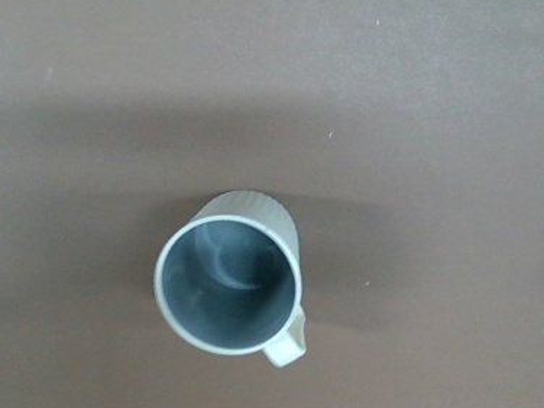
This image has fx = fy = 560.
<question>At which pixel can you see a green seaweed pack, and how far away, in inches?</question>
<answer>Not found.</answer>
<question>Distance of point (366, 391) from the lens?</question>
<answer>Roughly 16.5 in.</answer>
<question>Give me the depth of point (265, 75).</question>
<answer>Roughly 14.8 in.</answer>
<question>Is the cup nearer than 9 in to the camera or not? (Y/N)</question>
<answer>N.</answer>
